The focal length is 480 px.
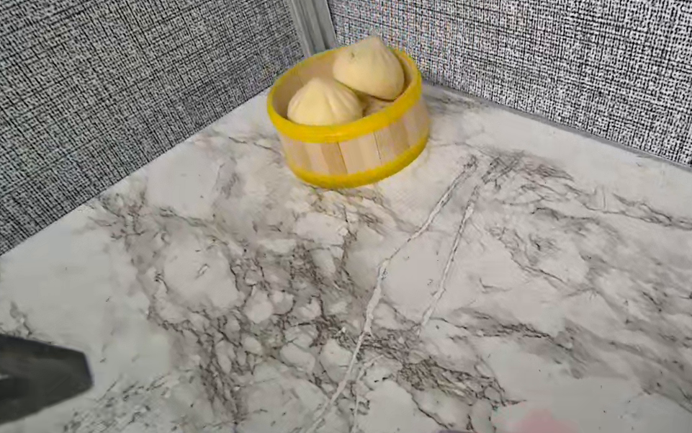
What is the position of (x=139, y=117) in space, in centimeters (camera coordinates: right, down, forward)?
(-24.9, -11.2, 69.4)

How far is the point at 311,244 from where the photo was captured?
1.557 ft

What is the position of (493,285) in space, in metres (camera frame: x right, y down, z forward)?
(0.123, 0.053, 0.383)

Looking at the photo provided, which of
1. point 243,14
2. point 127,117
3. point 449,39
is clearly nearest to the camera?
point 449,39

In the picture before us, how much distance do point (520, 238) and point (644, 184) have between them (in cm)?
13.2

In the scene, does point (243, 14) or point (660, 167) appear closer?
point (660, 167)

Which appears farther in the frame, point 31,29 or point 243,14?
point 243,14

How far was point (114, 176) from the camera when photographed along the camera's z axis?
69.7 centimetres

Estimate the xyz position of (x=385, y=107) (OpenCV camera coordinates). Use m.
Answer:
(0.043, -0.097, 0.481)

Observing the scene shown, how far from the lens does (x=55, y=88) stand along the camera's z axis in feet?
2.071

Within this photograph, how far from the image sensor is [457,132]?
54.6cm

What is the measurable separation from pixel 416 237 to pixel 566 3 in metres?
0.259

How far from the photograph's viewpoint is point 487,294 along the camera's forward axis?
37.8 centimetres

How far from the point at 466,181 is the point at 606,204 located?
139mm

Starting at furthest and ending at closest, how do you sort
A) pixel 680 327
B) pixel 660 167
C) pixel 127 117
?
pixel 127 117 → pixel 660 167 → pixel 680 327

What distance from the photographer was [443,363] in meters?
0.343

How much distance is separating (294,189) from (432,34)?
0.261 metres

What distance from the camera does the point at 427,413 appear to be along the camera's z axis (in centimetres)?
31.9

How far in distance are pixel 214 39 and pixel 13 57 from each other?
21.9cm

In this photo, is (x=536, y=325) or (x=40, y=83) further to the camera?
(x=40, y=83)

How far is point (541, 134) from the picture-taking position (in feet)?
1.657

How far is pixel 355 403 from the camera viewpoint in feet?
1.121

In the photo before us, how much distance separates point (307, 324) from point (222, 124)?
35.3 cm
